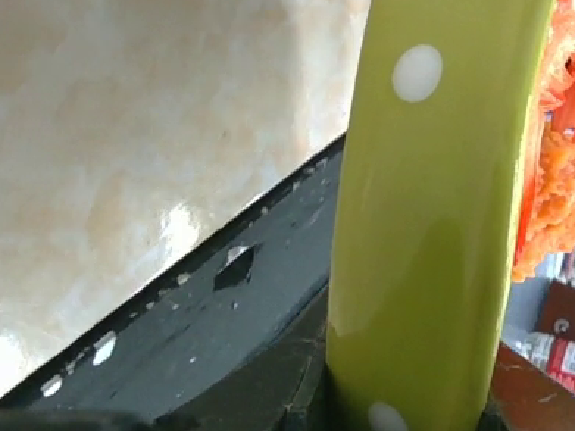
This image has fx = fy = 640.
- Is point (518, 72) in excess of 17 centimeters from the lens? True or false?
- False.
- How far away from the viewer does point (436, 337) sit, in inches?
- Approx. 3.2 inches.
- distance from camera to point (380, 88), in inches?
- Approx. 3.3 inches.
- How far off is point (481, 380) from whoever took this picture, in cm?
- Approx. 8.0 centimeters.
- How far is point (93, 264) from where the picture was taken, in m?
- Approx. 0.192 meters.
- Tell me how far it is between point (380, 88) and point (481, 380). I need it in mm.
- Approx. 41 millimeters.
